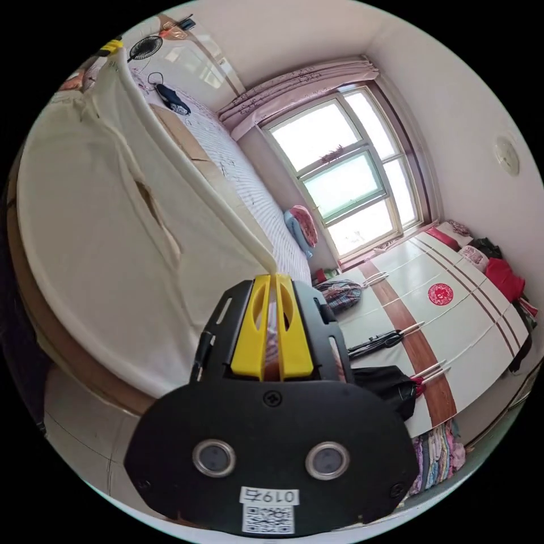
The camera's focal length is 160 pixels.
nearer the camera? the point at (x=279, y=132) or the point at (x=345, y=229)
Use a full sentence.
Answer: In this photo, of the point at (x=279, y=132) and the point at (x=345, y=229), the one closer to the camera is the point at (x=279, y=132).
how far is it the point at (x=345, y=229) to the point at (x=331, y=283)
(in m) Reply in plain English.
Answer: Straight-line distance, the point at (x=345, y=229) to the point at (x=331, y=283): 1.50 m.
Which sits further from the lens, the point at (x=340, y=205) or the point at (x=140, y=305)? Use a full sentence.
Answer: Between the point at (x=340, y=205) and the point at (x=140, y=305), the one that lies farther from the camera is the point at (x=340, y=205).
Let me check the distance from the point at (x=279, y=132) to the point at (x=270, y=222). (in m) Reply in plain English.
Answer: Straight-line distance, the point at (x=279, y=132) to the point at (x=270, y=222): 2.38 m.
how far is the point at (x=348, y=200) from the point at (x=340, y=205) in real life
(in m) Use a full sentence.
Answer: The direct distance between the point at (x=340, y=205) and the point at (x=348, y=200) works out to 0.23 m.
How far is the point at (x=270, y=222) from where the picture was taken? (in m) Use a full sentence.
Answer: The scene depth at the point at (x=270, y=222) is 1.90 m.
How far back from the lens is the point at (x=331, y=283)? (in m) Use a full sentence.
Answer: In this image, the depth of the point at (x=331, y=283) is roughly 3.09 m.
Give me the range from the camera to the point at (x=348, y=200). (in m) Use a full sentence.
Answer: Looking through the camera, the point at (x=348, y=200) is about 3.25 m away.
